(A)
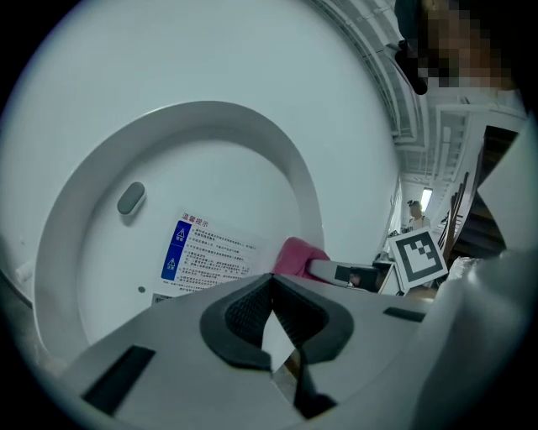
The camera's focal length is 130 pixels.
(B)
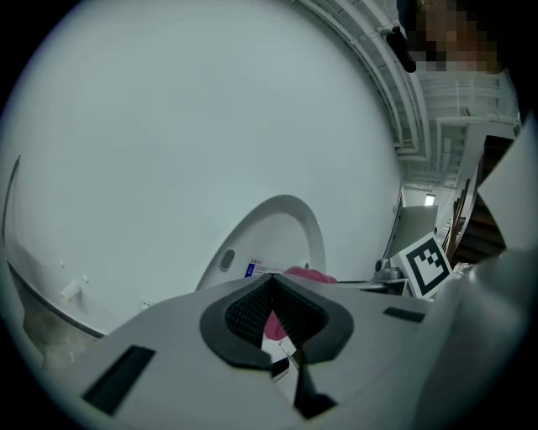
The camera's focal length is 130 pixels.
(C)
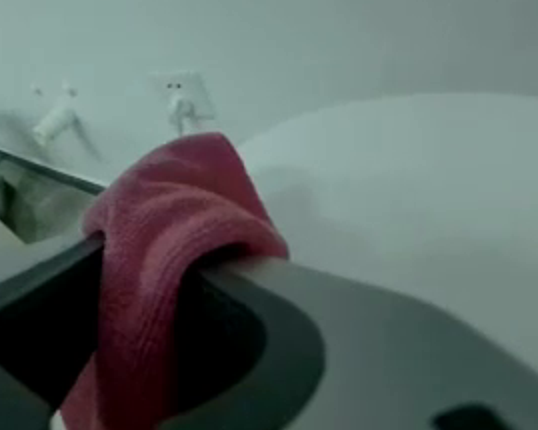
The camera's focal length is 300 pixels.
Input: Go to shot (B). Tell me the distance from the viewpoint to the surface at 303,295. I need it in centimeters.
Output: 6.8 centimeters
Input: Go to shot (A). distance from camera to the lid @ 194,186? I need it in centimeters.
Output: 14.7 centimeters
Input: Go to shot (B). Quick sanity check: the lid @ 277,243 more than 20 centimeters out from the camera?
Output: Yep
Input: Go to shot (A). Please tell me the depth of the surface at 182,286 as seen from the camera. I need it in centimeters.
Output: 13.7 centimeters
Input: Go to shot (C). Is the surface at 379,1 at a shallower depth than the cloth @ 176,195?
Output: Nope
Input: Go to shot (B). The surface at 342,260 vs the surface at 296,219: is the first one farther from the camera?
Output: Yep
